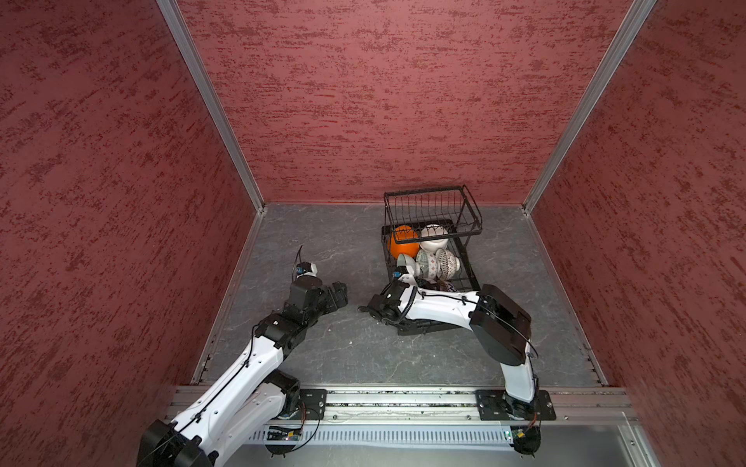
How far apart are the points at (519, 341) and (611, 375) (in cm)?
58.8
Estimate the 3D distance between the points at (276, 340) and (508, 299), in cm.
44.7
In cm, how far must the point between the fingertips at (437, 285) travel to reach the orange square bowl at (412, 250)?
18.8
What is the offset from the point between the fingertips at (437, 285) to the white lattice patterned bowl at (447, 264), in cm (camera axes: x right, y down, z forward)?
4.7, -5.5, 6.5
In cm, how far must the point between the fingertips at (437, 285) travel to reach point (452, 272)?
9.9
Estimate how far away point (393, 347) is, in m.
0.855
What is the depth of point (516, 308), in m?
0.528
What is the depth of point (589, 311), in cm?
90.8
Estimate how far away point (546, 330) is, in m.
0.895
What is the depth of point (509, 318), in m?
0.520
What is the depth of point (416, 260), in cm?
101.1
